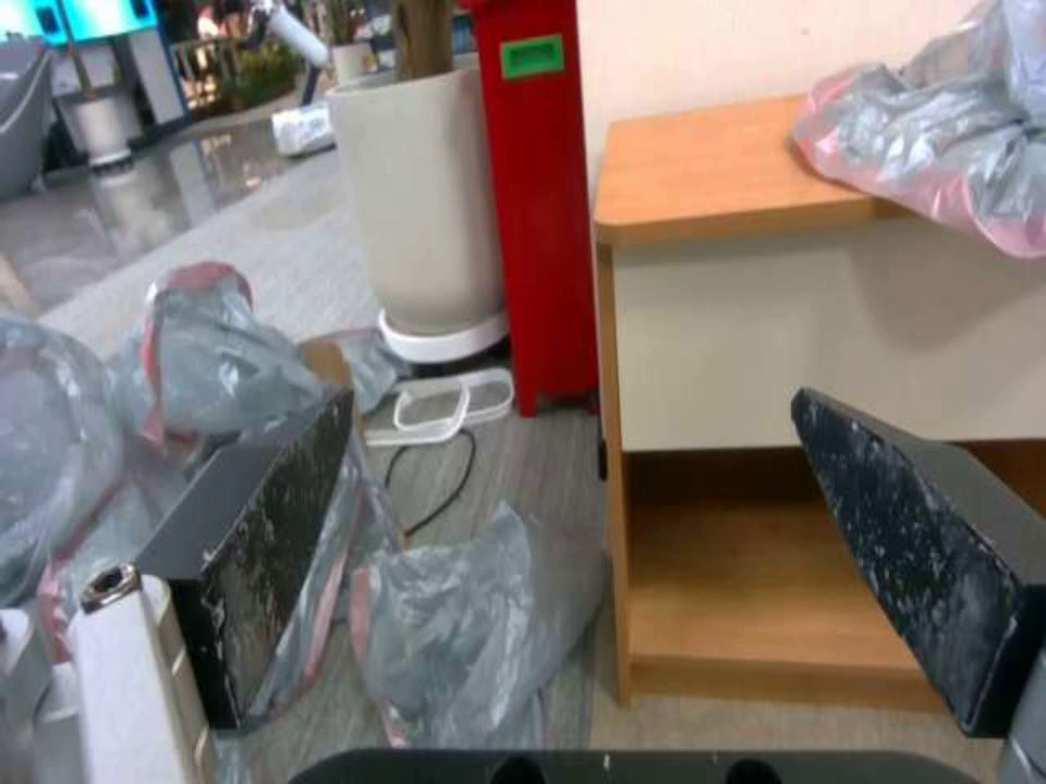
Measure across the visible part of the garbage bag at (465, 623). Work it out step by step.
Actual size ≈ 28.8 cm
Edge pixels: (350, 621), (584, 627)
Size in pixels = √((584 − 350)² + (627 − 621)²) = 234 px
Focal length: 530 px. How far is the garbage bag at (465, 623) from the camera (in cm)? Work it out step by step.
Distance from the camera = focal length × actual size ÷ size in pixels = 530 × 28.8 ÷ 234 = 65.2 cm
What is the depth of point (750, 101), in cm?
64.3
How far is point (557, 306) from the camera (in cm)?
98.0
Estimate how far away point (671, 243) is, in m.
0.395
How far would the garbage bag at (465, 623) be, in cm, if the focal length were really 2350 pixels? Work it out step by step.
Distance from the camera = focal length × actual size ÷ size in pixels = 2350 × 28.8 ÷ 234 = 289.2 cm
